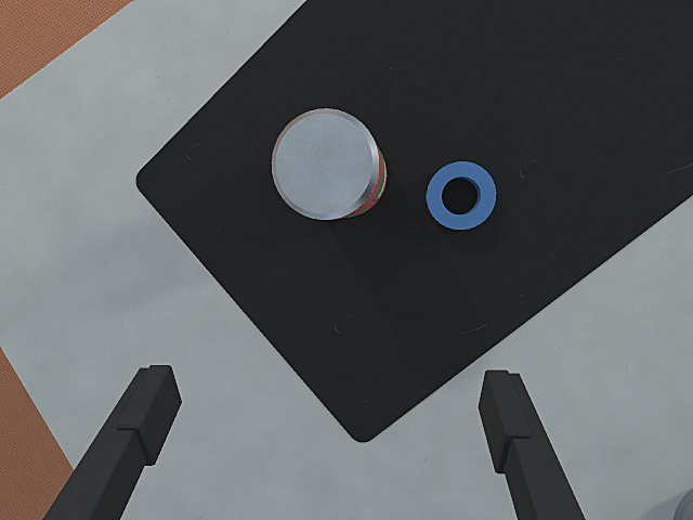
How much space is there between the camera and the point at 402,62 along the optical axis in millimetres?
395

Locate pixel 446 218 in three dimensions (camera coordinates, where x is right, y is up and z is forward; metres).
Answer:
(0.085, 0.035, 0.386)

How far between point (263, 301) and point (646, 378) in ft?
1.146

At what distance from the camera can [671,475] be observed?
15.88 inches

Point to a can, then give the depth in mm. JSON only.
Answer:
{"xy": [328, 166], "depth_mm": 304}

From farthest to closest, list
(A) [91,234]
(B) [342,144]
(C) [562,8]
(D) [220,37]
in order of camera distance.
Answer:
1. (A) [91,234]
2. (D) [220,37]
3. (C) [562,8]
4. (B) [342,144]

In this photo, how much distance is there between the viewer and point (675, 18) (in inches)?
14.27

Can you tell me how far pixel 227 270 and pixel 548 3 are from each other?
36.1 centimetres

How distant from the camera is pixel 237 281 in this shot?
438 millimetres

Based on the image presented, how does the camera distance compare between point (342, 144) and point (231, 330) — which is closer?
point (342, 144)

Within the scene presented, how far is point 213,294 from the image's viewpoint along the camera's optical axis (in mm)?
444

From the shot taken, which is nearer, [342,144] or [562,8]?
[342,144]

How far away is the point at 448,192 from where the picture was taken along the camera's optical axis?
15.80 inches

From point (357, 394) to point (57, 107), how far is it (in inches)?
15.85

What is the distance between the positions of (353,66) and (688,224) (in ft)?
1.025

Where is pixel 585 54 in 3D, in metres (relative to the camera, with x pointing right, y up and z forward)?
(0.196, 0.169, 0.374)

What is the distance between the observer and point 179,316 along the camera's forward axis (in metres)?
0.452

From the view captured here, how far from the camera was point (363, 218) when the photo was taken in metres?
0.414
